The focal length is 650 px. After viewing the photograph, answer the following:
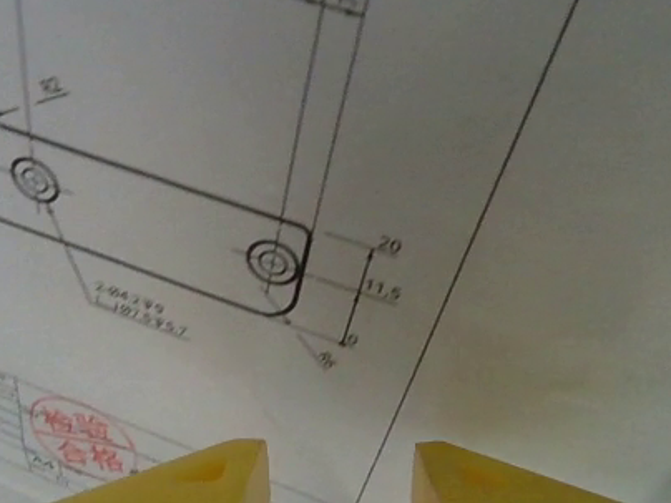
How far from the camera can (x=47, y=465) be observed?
13.2 centimetres

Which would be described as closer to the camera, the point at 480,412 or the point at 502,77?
the point at 502,77

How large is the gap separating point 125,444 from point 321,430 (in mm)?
40

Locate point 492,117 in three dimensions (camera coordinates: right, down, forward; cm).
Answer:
(1.6, -1.4, 6.5)

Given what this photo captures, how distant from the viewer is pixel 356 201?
75mm

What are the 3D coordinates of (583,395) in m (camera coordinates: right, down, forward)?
(0.033, 0.019, 0.086)

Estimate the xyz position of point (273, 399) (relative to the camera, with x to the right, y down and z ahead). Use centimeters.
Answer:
(-1.0, 2.3, 10.2)

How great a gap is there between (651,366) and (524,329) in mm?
16

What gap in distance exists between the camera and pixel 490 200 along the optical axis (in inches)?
2.83

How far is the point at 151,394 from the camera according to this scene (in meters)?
0.108

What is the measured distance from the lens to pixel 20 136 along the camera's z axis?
81mm

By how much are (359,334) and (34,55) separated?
0.053 m

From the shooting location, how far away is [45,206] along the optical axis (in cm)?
8.7

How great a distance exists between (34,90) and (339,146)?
3.8 cm

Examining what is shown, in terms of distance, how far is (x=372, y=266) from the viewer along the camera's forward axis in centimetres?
8.1

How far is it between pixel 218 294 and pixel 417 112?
0.039 metres

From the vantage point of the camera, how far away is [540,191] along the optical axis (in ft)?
0.232

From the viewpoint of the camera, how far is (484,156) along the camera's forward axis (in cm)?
6.9

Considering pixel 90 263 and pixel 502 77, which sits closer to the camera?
pixel 502 77
